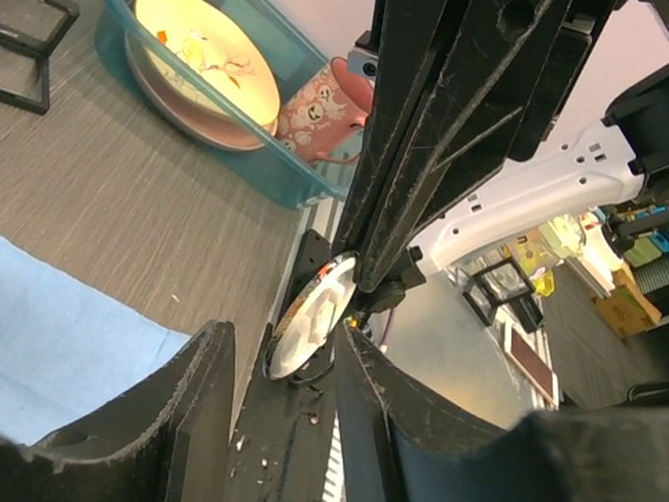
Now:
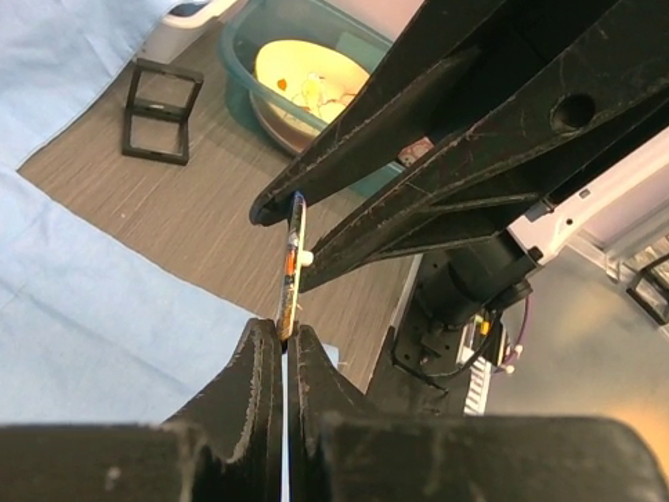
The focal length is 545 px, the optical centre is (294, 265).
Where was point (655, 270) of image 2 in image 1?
[485, 276]
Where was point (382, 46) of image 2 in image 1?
[270, 17]
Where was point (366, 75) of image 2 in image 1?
[252, 45]
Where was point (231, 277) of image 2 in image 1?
[99, 259]
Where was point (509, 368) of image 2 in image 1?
hidden
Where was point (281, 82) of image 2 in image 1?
[161, 34]
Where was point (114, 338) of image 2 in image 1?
out of view
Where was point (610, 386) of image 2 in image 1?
[450, 383]
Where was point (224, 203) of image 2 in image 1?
[91, 169]
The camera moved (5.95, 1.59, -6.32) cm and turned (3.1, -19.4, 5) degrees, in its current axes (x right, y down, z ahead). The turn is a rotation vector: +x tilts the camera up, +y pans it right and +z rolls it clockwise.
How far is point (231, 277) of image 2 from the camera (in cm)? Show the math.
In image 1: (99, 259)
Lens distortion: small
Without the rotation = (99, 259) rotated by (-3.1, 19.4, -5) degrees = (292, 296)
Shift in x = 292 - 231 = 61 px
Pixels from centre = 292 - 294 = -2 px
Depth = (focal length * move right - pixels from centre * move ahead) / shift = (545 * 5.95 - (-2) * (-6.32)) / 61 = (3242.75 - 12.64) / 61 = 3230.11 / 61 = 53.0 cm
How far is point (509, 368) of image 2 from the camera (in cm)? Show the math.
In image 1: hidden, so can't triangulate
Depth by eye: about 61.2 cm
